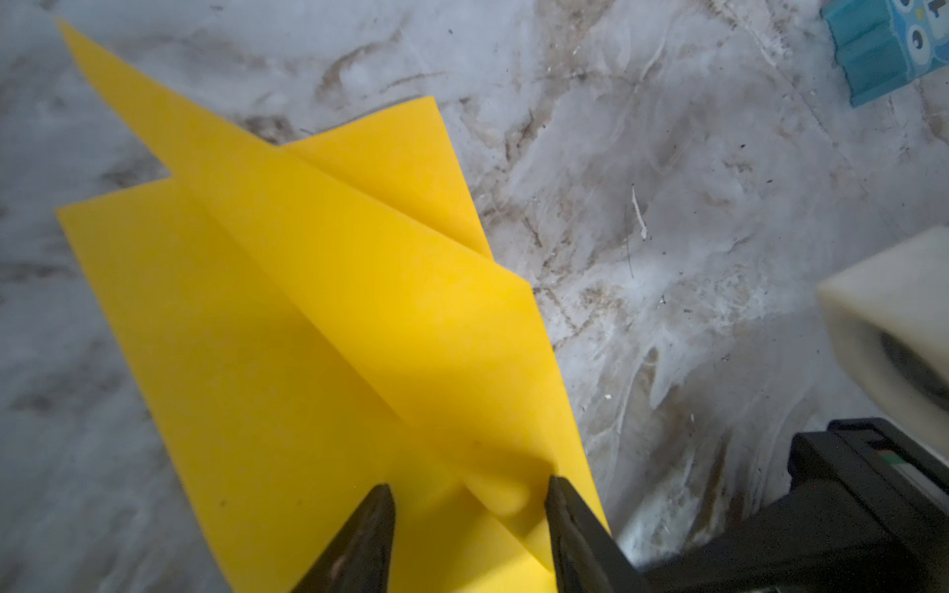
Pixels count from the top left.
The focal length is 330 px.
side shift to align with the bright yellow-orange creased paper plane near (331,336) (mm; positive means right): -36
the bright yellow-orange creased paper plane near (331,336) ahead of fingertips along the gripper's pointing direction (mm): 17
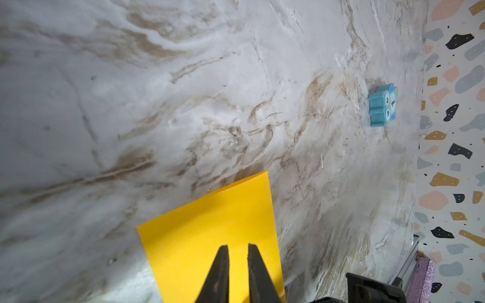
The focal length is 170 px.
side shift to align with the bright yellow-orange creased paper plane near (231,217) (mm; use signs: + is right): -5
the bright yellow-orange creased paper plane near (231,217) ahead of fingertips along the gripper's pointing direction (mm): 36
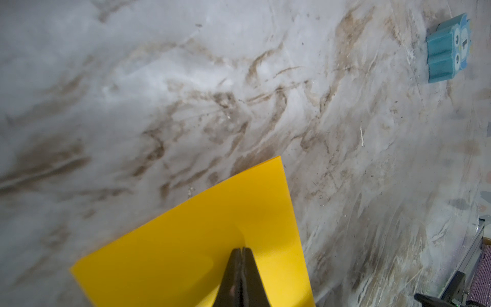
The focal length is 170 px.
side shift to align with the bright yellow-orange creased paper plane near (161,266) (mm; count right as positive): -36
